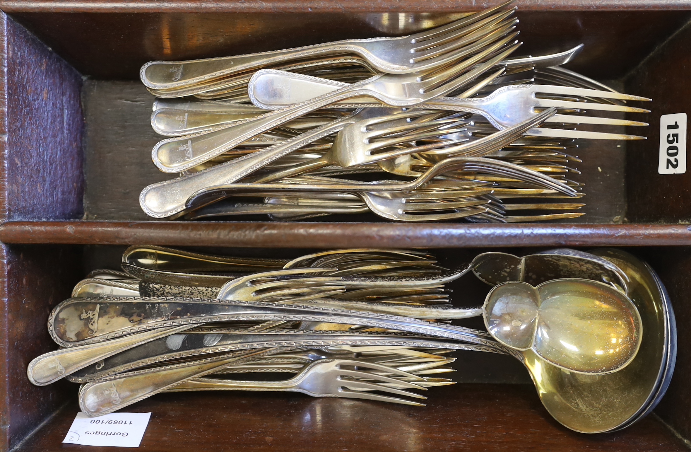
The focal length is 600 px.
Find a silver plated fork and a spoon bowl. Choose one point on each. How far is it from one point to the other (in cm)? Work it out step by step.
Silver plated fork: at (490, 105), depth ≈ 30.0 cm
Spoon bowl: at (566, 322), depth ≈ 31.0 cm
Difference in the image plane ≈ 11.8 cm
Depth difference = 31.0 - 30.0 = 1.0 cm
Distance = sqrt(difference in the image plane^2 + depth difference^2) = sqrt(11.8^2 + 1.0^2) = 11.8 cm
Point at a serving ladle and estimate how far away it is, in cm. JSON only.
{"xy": [613, 387], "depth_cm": 31.0}
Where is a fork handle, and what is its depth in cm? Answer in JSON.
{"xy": [239, 63], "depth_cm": 30.8}
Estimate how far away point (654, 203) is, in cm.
32.2
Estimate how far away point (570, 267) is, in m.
0.314
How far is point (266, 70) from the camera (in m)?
0.296
